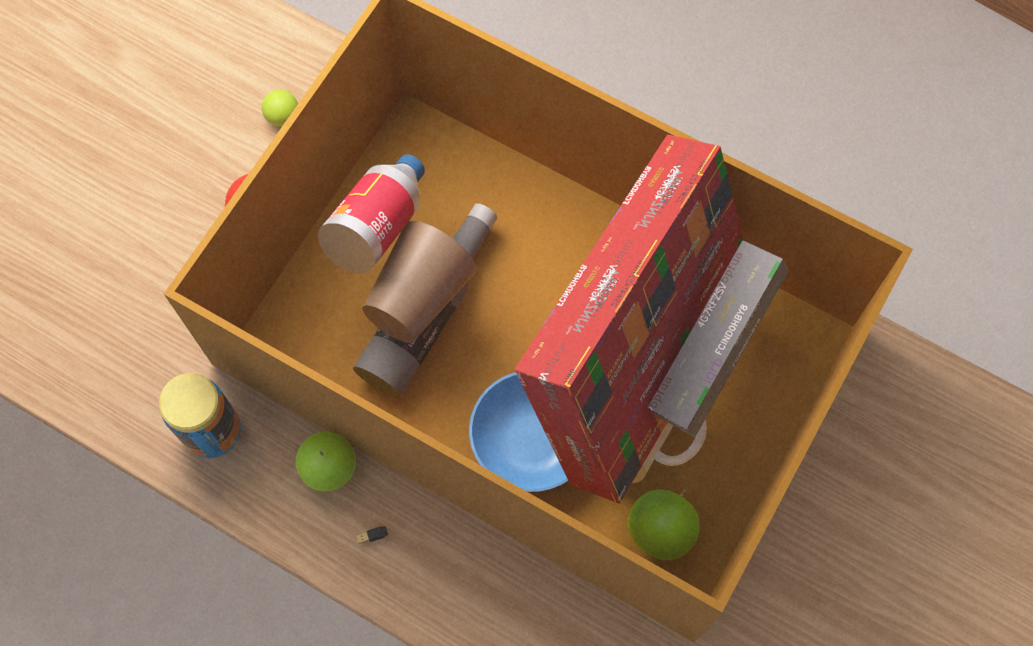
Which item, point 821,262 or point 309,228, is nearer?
point 821,262

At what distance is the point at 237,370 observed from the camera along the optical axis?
148.9cm

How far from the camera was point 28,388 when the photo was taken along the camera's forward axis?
1.54m

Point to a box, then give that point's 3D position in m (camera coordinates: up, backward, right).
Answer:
[719,338], at (-0.015, -1.339, 0.194)

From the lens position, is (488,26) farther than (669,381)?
Yes

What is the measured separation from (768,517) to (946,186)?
1322 mm

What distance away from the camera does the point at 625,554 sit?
4.110 feet

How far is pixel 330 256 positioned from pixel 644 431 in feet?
1.19

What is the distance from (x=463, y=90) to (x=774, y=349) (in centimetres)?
44.9

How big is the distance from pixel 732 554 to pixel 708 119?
1.16 m

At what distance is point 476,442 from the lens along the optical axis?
1483 millimetres

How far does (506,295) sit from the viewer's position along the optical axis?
156.9cm

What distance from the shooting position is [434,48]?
4.955 ft

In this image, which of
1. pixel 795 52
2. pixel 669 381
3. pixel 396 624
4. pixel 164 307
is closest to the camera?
pixel 669 381

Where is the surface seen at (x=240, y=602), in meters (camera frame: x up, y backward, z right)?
(-0.435, -2.181, -0.429)

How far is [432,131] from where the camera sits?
64.48 inches

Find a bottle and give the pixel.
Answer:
(372, 215)

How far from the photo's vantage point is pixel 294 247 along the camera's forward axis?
157.8 cm

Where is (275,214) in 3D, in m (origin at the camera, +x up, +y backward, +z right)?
(0.114, -1.477, -0.254)
